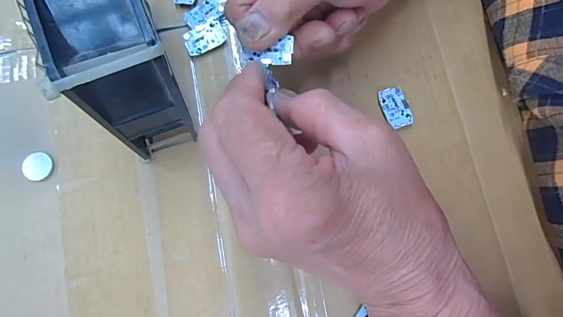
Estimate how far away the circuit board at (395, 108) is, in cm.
23.8
